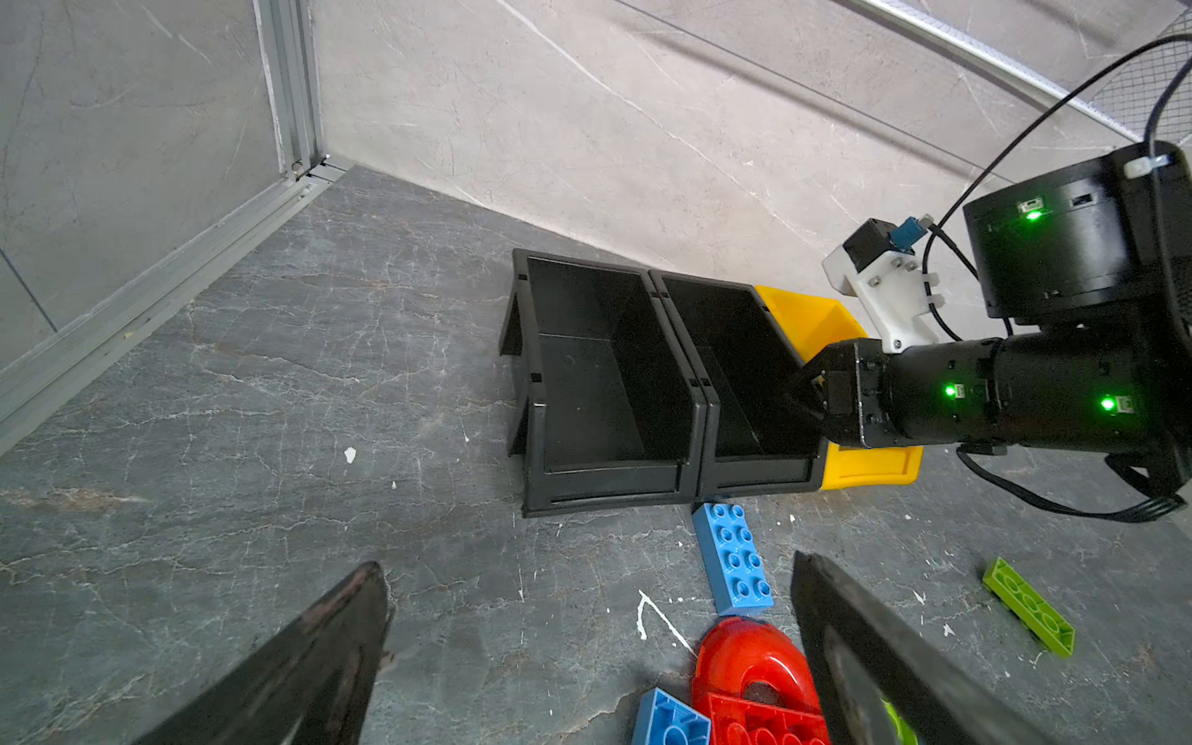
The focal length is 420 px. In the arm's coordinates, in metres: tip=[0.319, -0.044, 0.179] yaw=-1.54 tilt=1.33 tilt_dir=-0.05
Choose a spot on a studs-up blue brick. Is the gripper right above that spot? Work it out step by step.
Studs-up blue brick: pixel (742, 596)
Where the gripper would land: (487, 736)
Gap right in the picture ≈ 0.145 m
Gap up in the picture ≈ 0.064 m
Picture right, in the arm's axes = (cos(yaw), sin(yaw)) = (cos(-1.54), sin(-1.54)) = (0.031, -1.000)
Picture up, in the arm's axes = (-sin(yaw), cos(yaw)) = (1.000, 0.031)
Move = gap right * picture right + gap up * picture up = 0.145 * (0.031, -1.000) + 0.064 * (1.000, 0.031) = (0.068, -0.143) m
Target = tip + move = (0.319, -0.044) + (0.068, -0.143) = (0.387, -0.187) m
Length of the move = sqrt(0.068^2 + (-0.143)^2) = 0.158 m
Lined up (within 0.02 m)? 0.158 >= 0.02, so no
